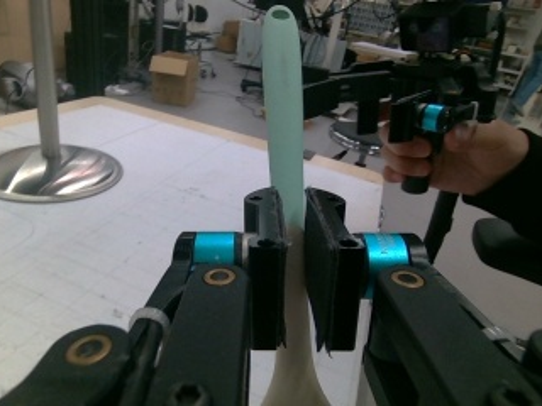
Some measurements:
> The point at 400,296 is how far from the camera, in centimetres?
6.6 centimetres
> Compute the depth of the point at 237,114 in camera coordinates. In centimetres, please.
302.0 centimetres
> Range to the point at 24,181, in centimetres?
35.8 centimetres
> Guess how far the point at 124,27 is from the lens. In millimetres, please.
3175 millimetres
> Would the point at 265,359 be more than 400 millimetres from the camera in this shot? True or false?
false
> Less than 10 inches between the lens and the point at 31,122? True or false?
false
